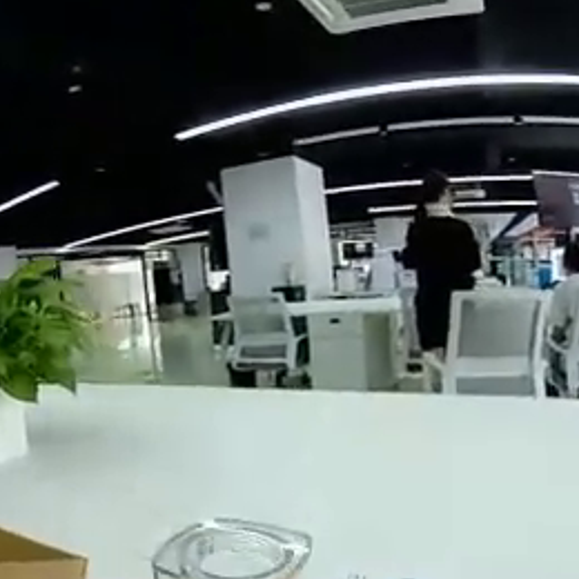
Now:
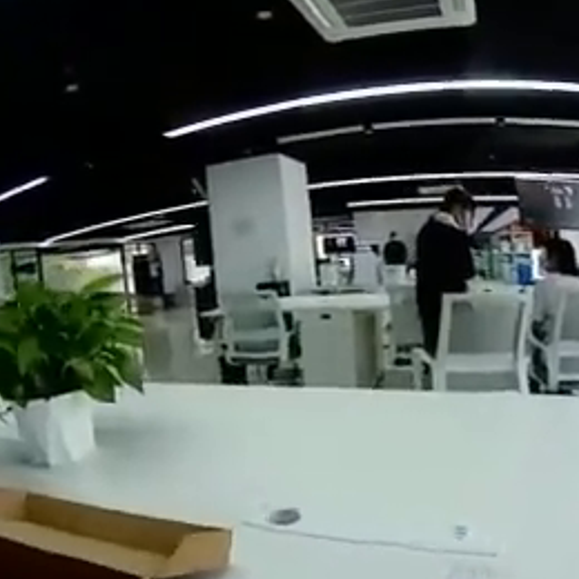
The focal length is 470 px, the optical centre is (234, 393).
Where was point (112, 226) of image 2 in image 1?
[131, 231]
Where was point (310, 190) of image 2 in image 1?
[327, 194]
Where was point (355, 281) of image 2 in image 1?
[372, 287]
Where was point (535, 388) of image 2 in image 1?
[552, 394]
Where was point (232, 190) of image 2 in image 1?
[247, 194]
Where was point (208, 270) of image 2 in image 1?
[224, 276]
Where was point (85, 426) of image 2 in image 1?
[16, 427]
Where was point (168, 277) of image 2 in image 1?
[189, 284]
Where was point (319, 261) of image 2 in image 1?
[338, 267]
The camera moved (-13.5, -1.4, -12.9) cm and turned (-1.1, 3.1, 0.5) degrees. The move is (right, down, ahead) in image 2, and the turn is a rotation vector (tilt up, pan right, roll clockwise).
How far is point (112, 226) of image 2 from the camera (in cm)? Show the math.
Match in image 1: (131, 231)
Lens distortion: too large to triangulate
Depth ≈ 539.5 cm
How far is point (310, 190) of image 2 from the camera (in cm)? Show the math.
Match in image 1: (327, 194)
Lens distortion: too large to triangulate
Depth ≈ 588.4 cm
